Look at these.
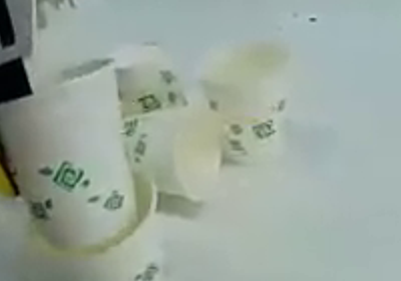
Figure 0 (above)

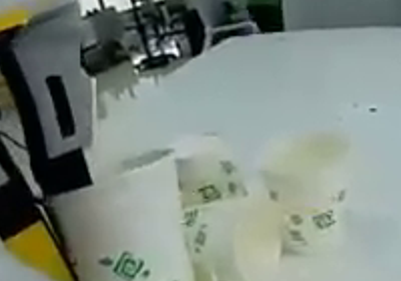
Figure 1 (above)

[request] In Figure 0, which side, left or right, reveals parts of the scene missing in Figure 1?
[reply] right
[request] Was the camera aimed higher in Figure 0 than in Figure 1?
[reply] no
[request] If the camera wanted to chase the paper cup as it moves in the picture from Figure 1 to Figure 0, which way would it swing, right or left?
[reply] left
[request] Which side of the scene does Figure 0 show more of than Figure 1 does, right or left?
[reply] right
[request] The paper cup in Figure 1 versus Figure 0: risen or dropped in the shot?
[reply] dropped
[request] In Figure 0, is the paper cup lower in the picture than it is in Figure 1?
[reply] no
